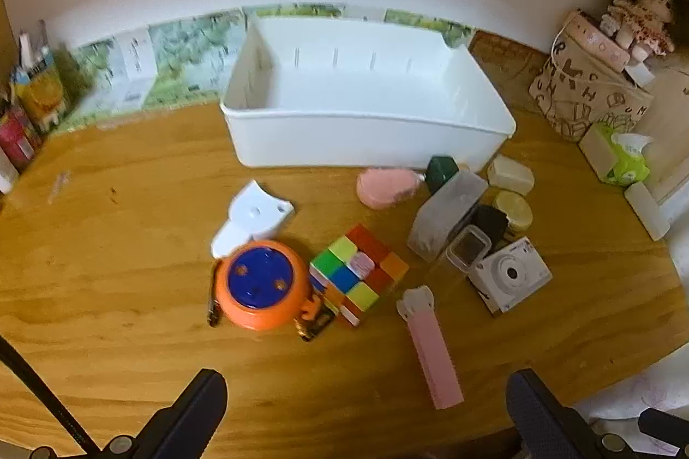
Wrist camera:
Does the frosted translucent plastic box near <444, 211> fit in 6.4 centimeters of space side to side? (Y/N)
Y

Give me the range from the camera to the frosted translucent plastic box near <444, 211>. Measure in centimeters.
27.9 centimeters

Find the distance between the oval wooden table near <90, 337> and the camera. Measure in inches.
9.1 inches

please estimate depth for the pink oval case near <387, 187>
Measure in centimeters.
33.5 centimeters

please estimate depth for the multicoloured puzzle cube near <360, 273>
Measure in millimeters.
245 millimeters

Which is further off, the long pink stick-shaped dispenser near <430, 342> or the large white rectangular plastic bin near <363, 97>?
the large white rectangular plastic bin

